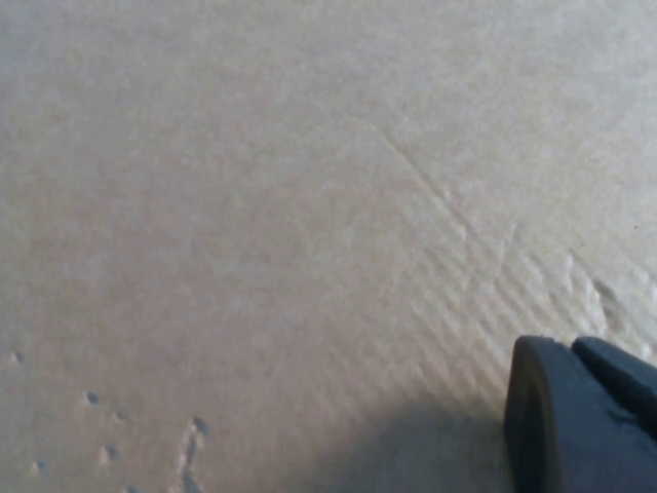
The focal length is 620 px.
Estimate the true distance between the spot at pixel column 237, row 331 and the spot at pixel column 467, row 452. Roughly 47 millimeters in a straight line.
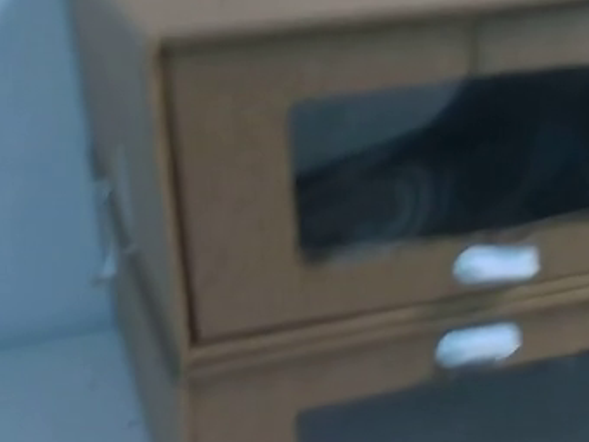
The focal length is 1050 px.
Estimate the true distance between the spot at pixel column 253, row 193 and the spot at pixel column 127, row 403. Roughly 285 millimeters in a straight line.
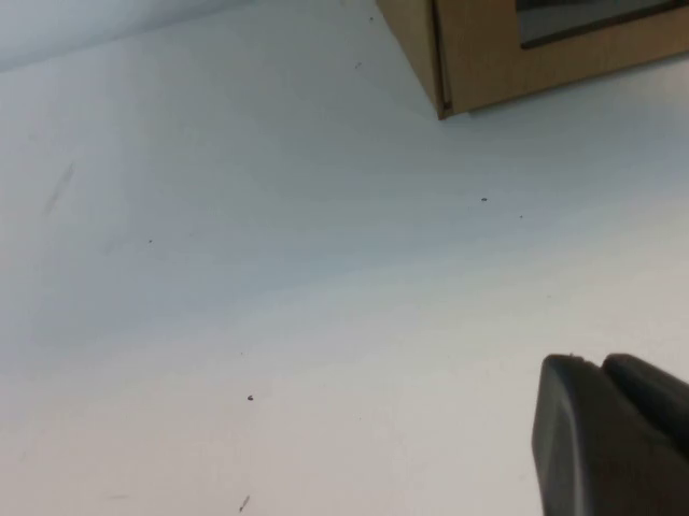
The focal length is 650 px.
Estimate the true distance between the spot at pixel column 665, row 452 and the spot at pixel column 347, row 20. Roughly 541 millimeters in a straight line.
